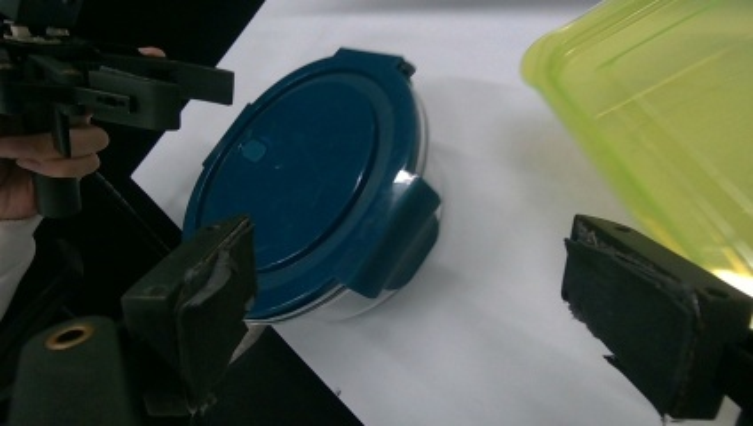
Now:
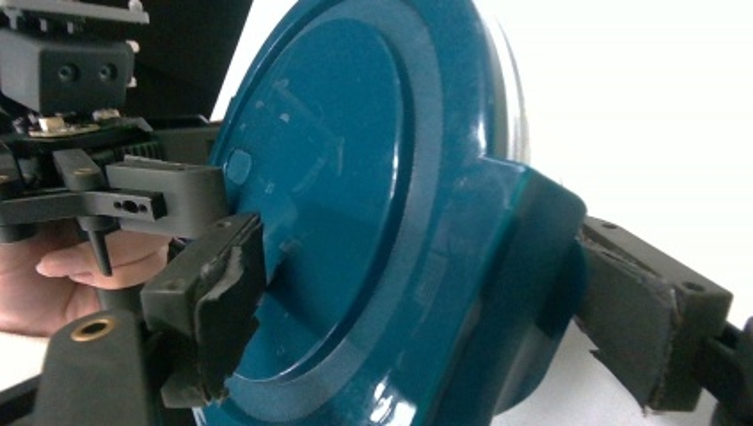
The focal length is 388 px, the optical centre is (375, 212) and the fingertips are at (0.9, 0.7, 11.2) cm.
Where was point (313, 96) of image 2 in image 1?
[318, 124]
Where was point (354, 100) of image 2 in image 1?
[346, 131]
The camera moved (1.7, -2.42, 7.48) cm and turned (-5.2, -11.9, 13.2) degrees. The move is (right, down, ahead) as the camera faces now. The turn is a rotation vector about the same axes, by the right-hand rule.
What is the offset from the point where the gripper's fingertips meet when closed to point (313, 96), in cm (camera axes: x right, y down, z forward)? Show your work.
Match in image 1: (318, 124)
Lens distortion: small
Without the rotation = (318, 124) rotated by (5.2, 11.9, -13.2) degrees = (375, 94)
Parallax in x = 375 - 313 = 62 px
Pixels from centre = 375 - 375 = 0 px
Depth = (focal length * move right - pixels from centre * move ahead) / parallax = (388 * 1.7 - 0 * 7.48) / 62 = (659.6 - 0) / 62 = 659.6 / 62 = 10.6 cm
Right of the camera = (x - centre x) * depth / focal length = (313 - 375) * 10.6 / 388 = -1.7 cm
Down from the camera = (y - centre y) * depth / focal length = (96 - 212) * 10.6 / 388 = -3.2 cm
From the fingertips = (right, down, depth) - fingertips = (-1.7, -3.2, 10.6) - (0.9, 0.7, 11.2) = (-2.6, -3.9, -0.6) cm
Between the fingers? no
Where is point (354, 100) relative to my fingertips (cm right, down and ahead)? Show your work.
Match in image 1: (346, 131)
Lens distortion: small
Without the rotation = (346, 131) rotated by (5.2, 11.9, -13.2) degrees = (404, 93)
Parallax in x = 404 - 354 = 50 px
Pixels from centre = 404 - 375 = 29 px
Depth = (focal length * move right - pixels from centre * move ahead) / parallax = (388 * 1.7 - 29 * 7.48) / 50 = (659.6 - 216.92) / 50 = 442.68 / 50 = 8.9 cm
Right of the camera = (x - centre x) * depth / focal length = (354 - 375) * 8.9 / 388 = -0.5 cm
Down from the camera = (y - centre y) * depth / focal length = (100 - 212) * 8.9 / 388 = -2.6 cm
From the fingertips = (right, down, depth) - fingertips = (-0.5, -2.6, 8.9) - (0.9, 0.7, 11.2) = (-1.4, -3.3, -2.3) cm
Between the fingers? no
